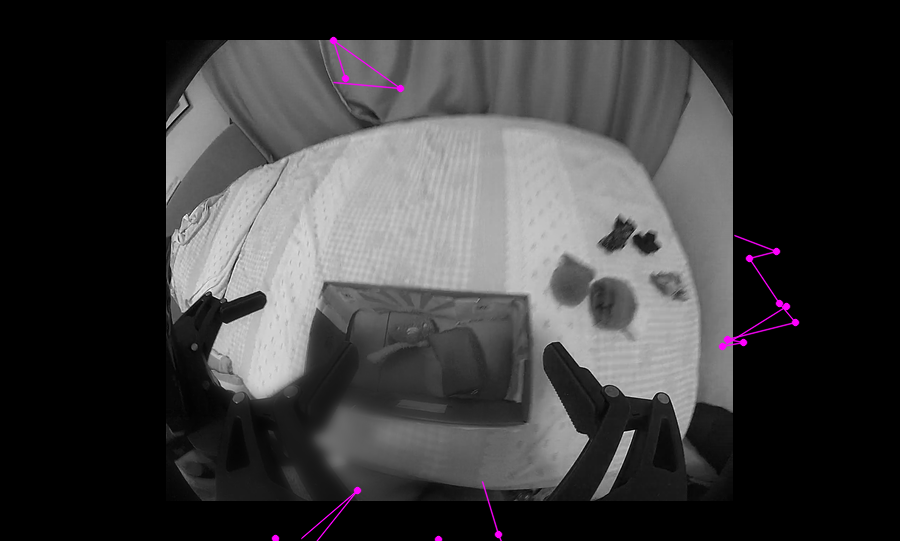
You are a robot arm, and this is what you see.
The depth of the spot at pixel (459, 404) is 11 inches.
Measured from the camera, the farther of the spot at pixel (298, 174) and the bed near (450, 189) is the spot at pixel (298, 174).
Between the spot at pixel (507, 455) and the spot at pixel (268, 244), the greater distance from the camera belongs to the spot at pixel (268, 244).
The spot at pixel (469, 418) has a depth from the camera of 9 inches.
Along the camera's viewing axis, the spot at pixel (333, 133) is 28 inches out.
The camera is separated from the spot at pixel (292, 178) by 25 inches.
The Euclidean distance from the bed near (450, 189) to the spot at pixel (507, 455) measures 22 inches.
